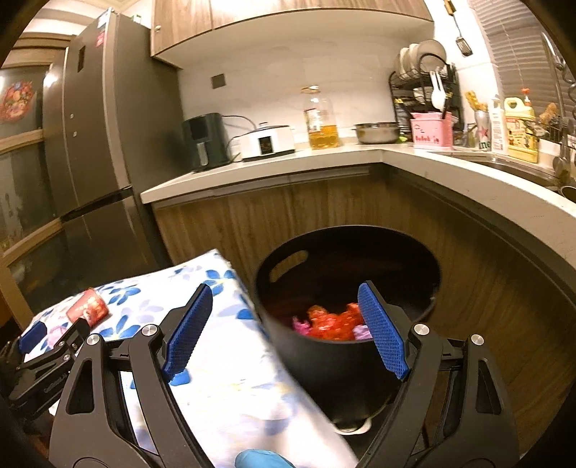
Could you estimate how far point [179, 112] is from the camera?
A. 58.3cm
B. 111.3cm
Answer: B
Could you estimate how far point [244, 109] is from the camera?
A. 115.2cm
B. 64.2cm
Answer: A
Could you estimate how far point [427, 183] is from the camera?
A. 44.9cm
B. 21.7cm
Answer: A
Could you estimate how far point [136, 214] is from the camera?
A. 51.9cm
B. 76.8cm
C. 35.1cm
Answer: B
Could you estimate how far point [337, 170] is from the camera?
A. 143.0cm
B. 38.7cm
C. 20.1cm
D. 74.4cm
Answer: D
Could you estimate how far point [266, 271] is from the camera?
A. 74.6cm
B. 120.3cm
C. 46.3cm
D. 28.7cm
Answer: D
